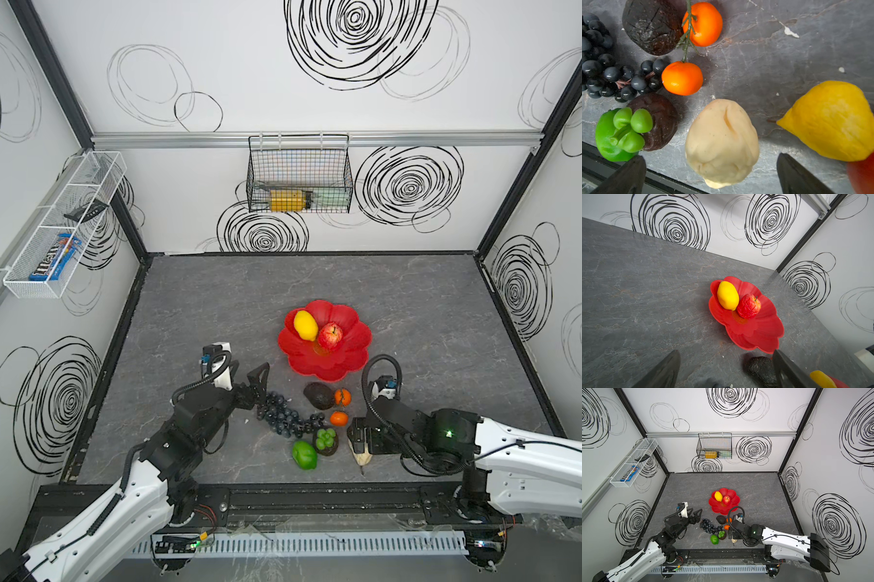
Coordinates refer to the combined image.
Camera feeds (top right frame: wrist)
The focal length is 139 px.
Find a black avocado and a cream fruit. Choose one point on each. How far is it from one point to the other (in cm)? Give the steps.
Black avocado: at (652, 21), depth ≈ 12.9 cm
Cream fruit: at (722, 143), depth ≈ 10.1 cm
Offset across the image ≈ 11.3 cm
Depth offset = 12.9 - 10.1 = 2.8 cm
Straight-line distance = √(offset across the image² + depth offset²) = √(11.3² + 2.8²) = 11.6 cm
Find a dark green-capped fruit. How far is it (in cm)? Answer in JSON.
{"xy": [659, 122], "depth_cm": 14.2}
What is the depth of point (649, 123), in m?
0.13
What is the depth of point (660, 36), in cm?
13.5
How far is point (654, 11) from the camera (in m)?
0.13
